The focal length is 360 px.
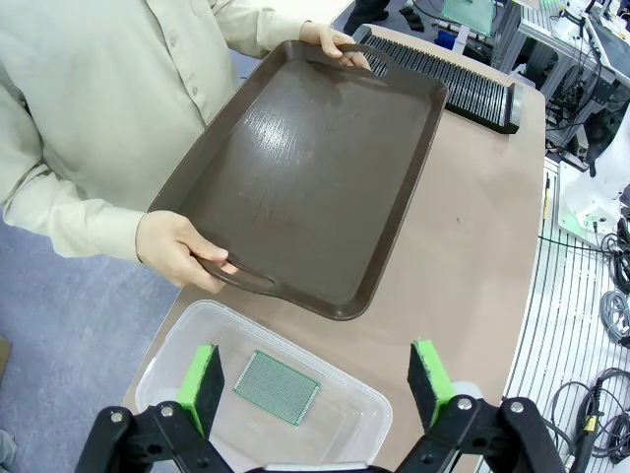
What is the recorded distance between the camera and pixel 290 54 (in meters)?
0.618

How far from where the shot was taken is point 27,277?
1471 mm

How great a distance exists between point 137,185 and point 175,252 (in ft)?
0.720

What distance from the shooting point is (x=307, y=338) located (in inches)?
22.29

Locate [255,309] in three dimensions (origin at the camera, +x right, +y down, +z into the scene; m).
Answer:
(-0.100, 0.115, 0.584)

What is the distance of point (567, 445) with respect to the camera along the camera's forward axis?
58.1cm

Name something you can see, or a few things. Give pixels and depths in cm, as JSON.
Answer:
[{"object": "tray", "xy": [304, 167], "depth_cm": 52.3}]

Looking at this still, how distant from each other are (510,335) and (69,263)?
6.130ft

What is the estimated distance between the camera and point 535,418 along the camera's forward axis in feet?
0.282

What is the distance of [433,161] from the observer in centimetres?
71.8

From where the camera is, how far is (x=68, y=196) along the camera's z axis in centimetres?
42.3

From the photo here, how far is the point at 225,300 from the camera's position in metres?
0.591

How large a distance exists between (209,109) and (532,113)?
822mm

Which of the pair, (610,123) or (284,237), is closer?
(284,237)

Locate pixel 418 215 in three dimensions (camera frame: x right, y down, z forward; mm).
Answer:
(199, -50, 664)

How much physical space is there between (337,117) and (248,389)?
1.514ft

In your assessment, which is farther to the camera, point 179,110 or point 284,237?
point 179,110

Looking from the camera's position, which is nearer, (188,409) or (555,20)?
(188,409)
